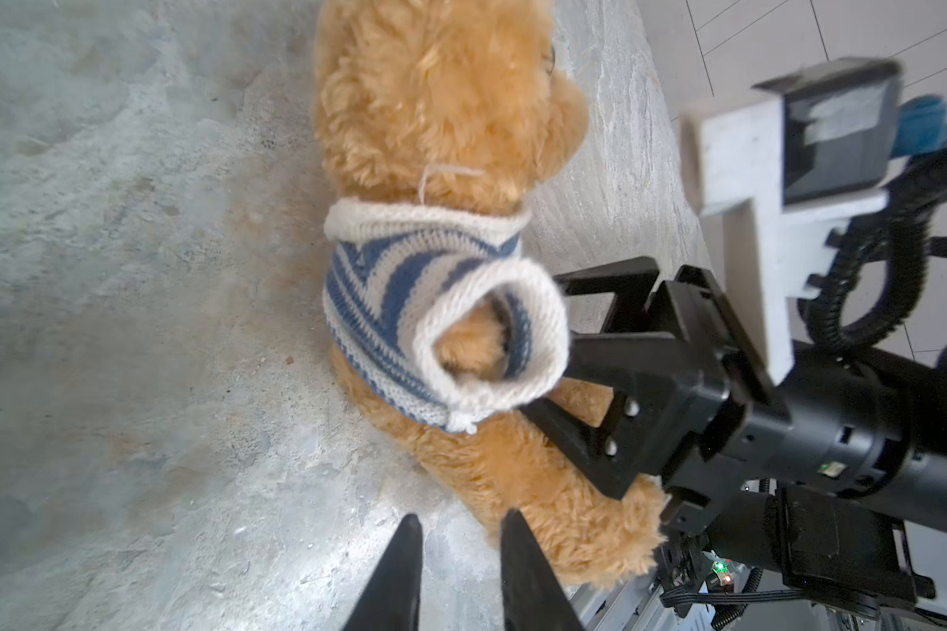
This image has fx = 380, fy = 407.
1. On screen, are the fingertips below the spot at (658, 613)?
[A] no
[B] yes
A
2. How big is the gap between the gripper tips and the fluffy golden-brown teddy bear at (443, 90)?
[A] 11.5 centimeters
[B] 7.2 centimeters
A
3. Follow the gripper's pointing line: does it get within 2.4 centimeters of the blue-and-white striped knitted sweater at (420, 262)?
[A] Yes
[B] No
B
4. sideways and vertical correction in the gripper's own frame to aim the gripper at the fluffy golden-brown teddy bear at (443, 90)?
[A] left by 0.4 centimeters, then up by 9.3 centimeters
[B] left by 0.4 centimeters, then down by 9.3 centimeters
A
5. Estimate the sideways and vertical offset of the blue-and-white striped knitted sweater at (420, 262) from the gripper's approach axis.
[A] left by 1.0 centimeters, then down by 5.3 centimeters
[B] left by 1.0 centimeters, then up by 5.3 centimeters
B
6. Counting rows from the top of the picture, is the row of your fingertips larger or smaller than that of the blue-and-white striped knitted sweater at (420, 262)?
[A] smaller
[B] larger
B
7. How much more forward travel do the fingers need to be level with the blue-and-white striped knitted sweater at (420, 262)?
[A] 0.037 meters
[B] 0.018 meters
A
